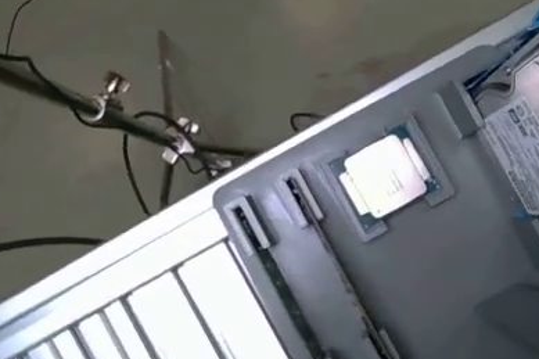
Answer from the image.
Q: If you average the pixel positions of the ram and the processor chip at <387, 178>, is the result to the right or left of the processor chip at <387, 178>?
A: left
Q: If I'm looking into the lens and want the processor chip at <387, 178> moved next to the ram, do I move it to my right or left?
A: right
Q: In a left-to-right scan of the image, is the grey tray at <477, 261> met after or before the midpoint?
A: after
